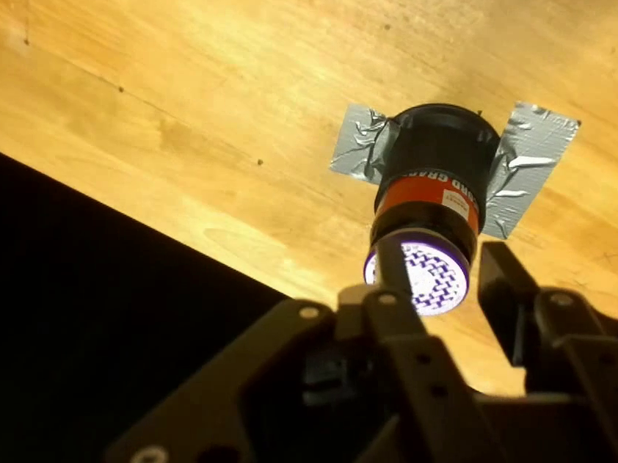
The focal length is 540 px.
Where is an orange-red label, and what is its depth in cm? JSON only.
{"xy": [429, 186], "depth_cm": 34.9}
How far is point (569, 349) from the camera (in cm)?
10.0
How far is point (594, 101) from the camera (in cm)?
37.6
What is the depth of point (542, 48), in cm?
36.2
